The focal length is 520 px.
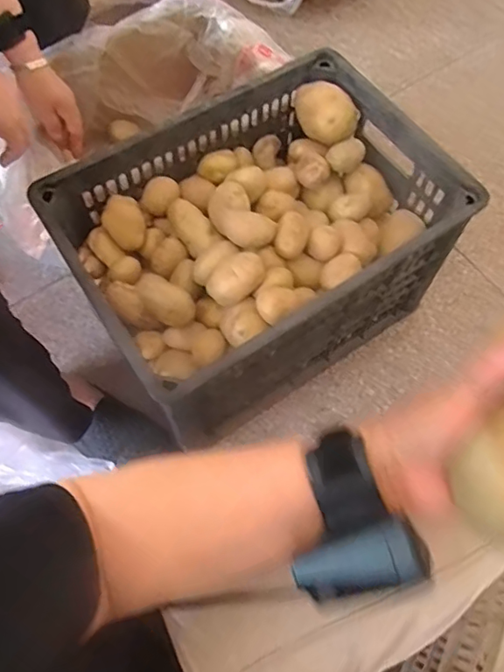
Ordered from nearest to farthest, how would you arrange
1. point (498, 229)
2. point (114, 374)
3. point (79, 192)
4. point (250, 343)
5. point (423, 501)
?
point (423, 501) → point (250, 343) → point (79, 192) → point (114, 374) → point (498, 229)

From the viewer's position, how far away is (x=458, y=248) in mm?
995

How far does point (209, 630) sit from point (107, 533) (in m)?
0.125

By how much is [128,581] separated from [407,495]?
0.164m

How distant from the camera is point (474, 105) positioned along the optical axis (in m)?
1.128

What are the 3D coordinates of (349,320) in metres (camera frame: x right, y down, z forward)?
(0.141, -0.022, 0.750)

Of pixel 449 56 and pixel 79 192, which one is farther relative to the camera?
pixel 449 56

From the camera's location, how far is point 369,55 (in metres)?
1.196

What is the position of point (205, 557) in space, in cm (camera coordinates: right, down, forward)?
(-2.7, 12.6, 29.5)

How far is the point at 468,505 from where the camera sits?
0.273m

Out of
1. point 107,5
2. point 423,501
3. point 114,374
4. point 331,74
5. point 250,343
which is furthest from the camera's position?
point 107,5

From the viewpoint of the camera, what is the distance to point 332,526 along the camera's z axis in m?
0.290

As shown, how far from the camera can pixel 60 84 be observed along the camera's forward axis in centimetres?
74.6

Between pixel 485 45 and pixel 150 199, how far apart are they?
37.72 inches

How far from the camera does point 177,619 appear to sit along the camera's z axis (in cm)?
36.4

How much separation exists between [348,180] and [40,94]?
0.461 metres

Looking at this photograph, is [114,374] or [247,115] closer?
[247,115]

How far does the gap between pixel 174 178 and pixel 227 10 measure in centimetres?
39.2

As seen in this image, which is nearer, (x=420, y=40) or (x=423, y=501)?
(x=423, y=501)

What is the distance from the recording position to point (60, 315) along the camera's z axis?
0.928 meters

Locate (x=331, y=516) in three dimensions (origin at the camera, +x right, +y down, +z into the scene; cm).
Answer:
(4.5, 10.2, 29.2)

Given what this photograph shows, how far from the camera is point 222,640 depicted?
1.175ft

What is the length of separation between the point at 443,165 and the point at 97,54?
2.123ft
